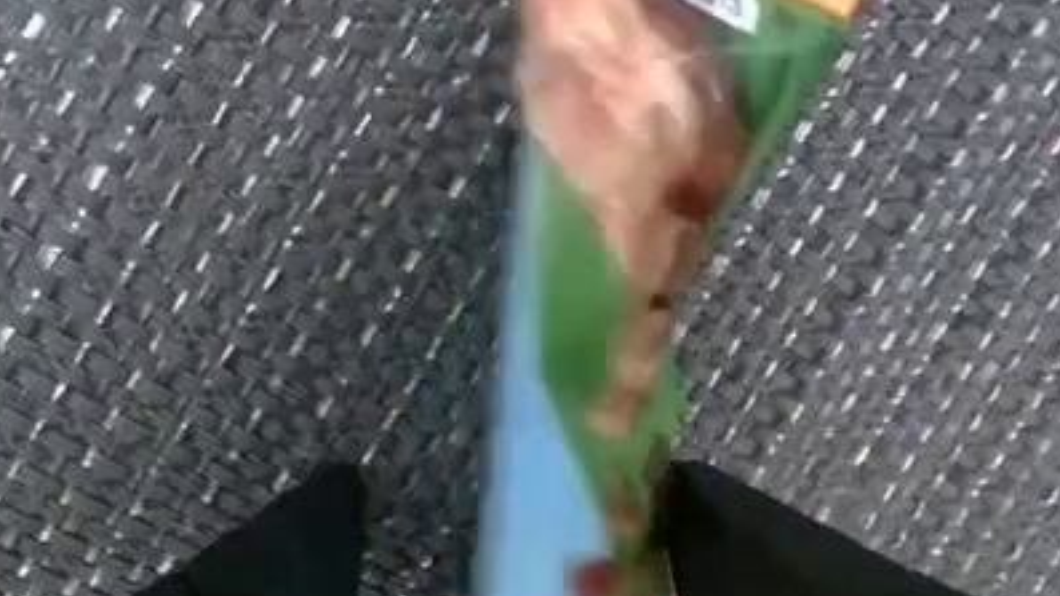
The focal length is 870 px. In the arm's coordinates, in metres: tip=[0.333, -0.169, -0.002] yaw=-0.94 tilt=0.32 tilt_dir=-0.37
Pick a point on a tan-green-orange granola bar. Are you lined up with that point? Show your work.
Tan-green-orange granola bar: at (610, 375)
Spot straight below the gripper: (521, 507)
Offset right in the picture ~ 0.006 m
Offset up in the picture ~ 0.019 m
Picture right, in the arm's axes = (cos(yaw), sin(yaw)) = (cos(-0.94), sin(-0.94)) = (0.590, -0.808)
Picture up, in the arm's axes = (-sin(yaw), cos(yaw)) = (0.808, 0.590)
Move = offset right * picture right + offset up * picture up = 0.006 * (0.590, -0.808) + 0.019 * (0.808, 0.590) = (0.019, 0.006) m
New position = tip + move = (0.333, -0.169) + (0.019, 0.006) = (0.352, -0.163) m
Distance to move = sqrt(0.019**2 + 0.006**2) = 0.01992 m
Lined up (within 0.02 m)? 0.01992 < 0.02, so yes
